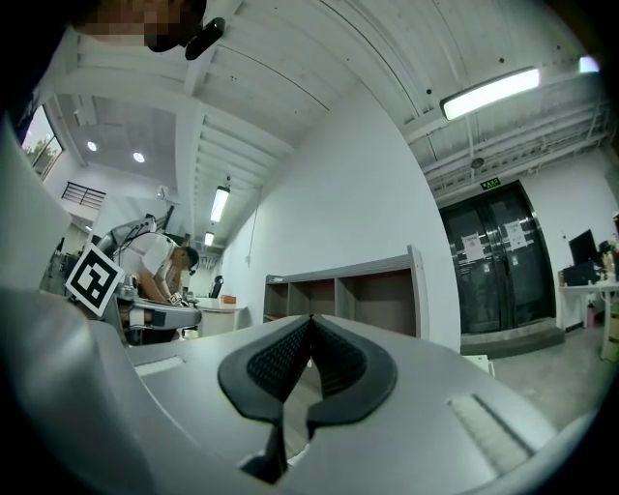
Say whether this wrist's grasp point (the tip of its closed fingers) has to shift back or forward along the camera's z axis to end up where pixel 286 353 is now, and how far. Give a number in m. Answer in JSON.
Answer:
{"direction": "back", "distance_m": 0.030}

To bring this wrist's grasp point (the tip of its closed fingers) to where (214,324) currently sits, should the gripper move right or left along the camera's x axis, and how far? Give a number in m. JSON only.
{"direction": "left", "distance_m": 0.807}

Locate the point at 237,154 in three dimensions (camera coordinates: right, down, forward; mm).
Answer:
(-1017, -1193, 1650)

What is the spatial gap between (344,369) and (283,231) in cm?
114.6

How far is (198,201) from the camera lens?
252.1cm

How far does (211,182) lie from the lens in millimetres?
2084

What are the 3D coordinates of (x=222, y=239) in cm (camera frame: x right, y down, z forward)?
(-279.2, -11.6, 408.8)

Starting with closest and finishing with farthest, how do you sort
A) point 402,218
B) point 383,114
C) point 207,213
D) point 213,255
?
point 402,218
point 383,114
point 207,213
point 213,255

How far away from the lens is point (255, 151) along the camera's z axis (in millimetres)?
1636

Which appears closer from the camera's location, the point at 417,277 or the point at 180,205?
the point at 417,277

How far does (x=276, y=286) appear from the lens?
3.069ft

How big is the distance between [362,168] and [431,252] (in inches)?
20.47

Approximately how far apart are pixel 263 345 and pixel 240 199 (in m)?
3.005

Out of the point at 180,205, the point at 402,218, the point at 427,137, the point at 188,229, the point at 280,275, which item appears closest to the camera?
the point at 402,218

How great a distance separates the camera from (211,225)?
11.443ft

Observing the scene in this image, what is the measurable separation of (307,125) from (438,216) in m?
1.604

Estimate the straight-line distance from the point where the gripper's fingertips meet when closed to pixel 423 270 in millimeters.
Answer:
424

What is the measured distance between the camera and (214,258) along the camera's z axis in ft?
13.825

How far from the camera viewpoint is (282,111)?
1.180 m

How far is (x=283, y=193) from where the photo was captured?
1385 mm

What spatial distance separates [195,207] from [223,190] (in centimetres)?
161.3

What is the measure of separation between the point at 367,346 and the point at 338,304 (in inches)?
16.47

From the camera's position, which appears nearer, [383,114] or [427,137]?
[383,114]

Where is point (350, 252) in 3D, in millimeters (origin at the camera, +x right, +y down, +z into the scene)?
(162, 42, 619)

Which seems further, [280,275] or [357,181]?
[280,275]

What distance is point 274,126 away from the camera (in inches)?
50.31

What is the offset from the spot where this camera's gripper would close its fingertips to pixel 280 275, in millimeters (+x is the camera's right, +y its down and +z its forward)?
(-240, 185, 946)
